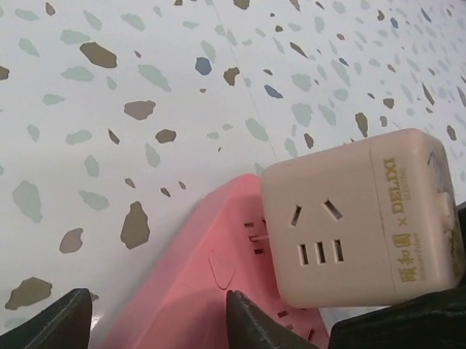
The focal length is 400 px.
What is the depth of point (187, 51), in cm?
25.8
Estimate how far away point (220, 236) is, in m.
0.165
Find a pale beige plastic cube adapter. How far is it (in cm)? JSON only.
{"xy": [363, 215], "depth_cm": 13.1}
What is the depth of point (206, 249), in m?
0.158
